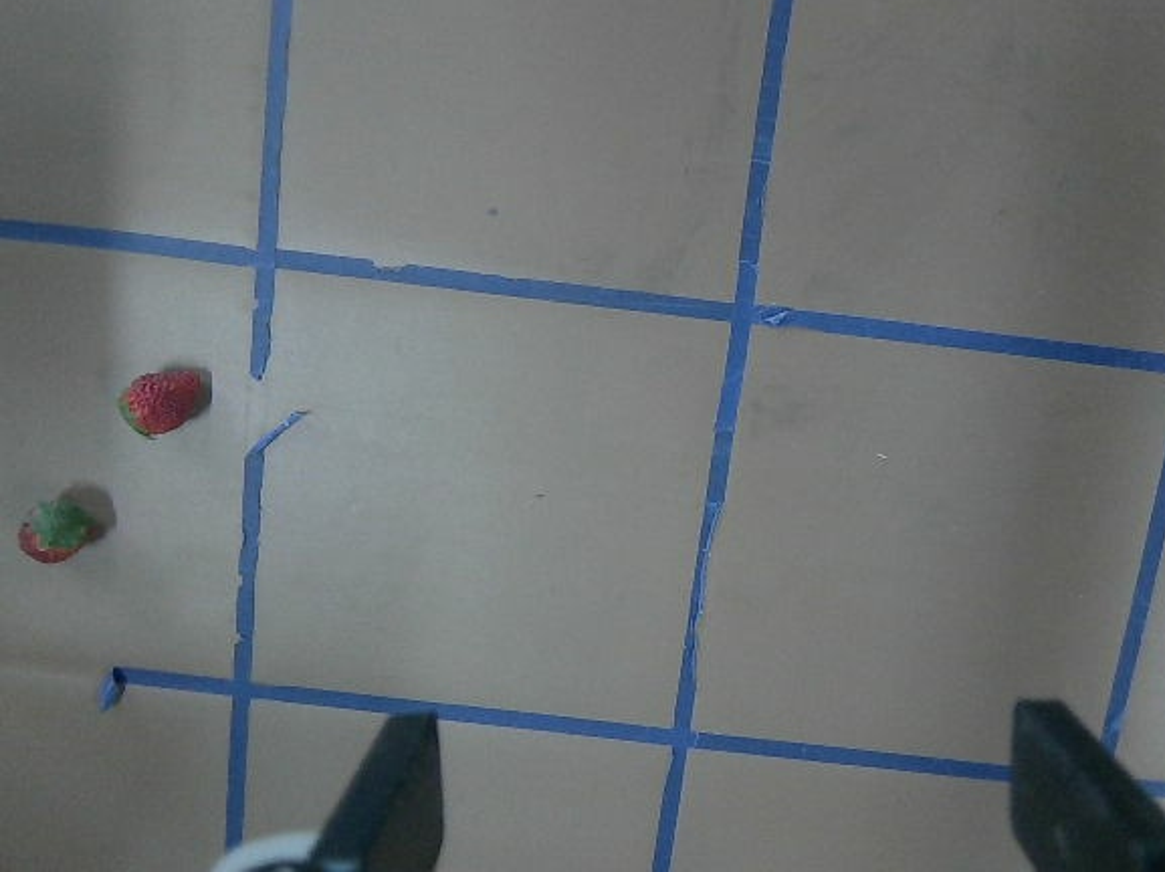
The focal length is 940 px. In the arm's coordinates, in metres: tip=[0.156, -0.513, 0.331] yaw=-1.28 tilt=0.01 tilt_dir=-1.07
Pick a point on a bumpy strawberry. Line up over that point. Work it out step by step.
Bumpy strawberry: pixel (164, 398)
Where the gripper would land: (674, 435)
Gap right in the image ≈ -0.253 m
Gap up in the image ≈ 0.028 m
Image right, in the arm's axes = (cos(yaw), sin(yaw)) = (cos(-1.28), sin(-1.28)) = (0.287, -0.958)
Image up, in the arm's axes = (-sin(yaw), cos(yaw)) = (0.958, 0.287)
Move = gap right × image right + gap up × image up = -0.253 × (0.287, -0.958) + 0.028 × (0.958, 0.287) = (-0.046, 0.250) m
New position = tip + move = (0.156, -0.513) + (-0.046, 0.250) = (0.110, -0.263) m
Length of the move = √((-0.046)² + 0.250²) = 0.254 m
Lined up already (within 0.02 m)? 0.254 ≥ 0.02, so no
